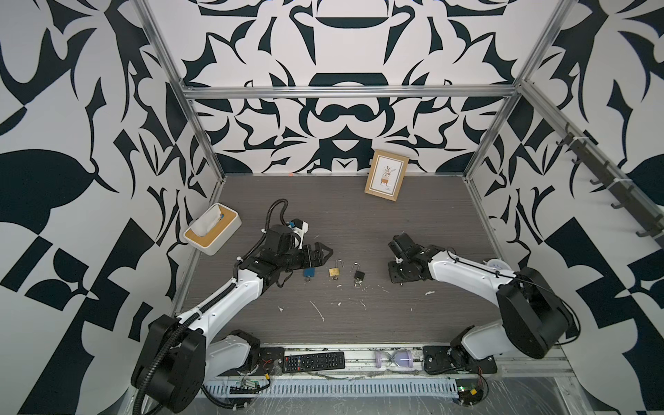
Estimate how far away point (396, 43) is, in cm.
84.6
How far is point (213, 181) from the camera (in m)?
1.258
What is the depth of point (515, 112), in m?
0.991
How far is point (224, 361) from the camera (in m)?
0.558
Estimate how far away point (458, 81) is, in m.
0.953
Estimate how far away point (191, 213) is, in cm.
103.4
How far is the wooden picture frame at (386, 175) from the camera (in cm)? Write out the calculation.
Actual span ≈ 20.0 cm
Edges: (381, 198), (392, 152)
Span in the image = √((392 - 381)² + (198 - 152)²) = 47 px
Focal length ≈ 260 px
Depth = focal length × actual span / span in the image = 260 × 20.0 / 47 = 110.6 cm
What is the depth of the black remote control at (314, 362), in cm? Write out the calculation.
Actual span ≈ 17.4 cm
Edges: (283, 364), (344, 359)
Span in the image = √((344 - 283)² + (364 - 359)²) = 61 px
Depth = focal length × actual span / span in the image = 260 × 17.4 / 61 = 74.2 cm
